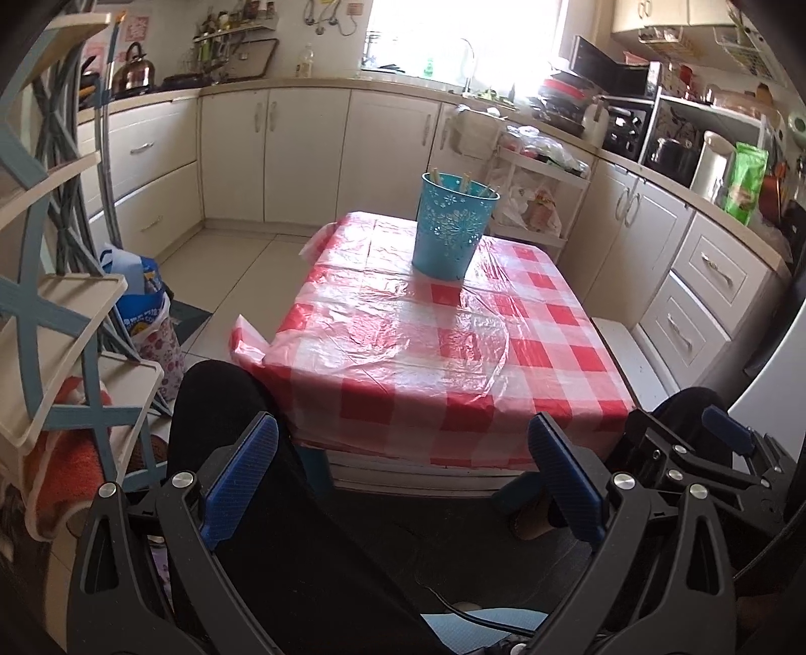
required jaw opening for the teal perforated bucket: 11 cm
the red-and-white checked cloth depth value: 36 cm
lens-to-teal perforated bucket distance: 45 cm
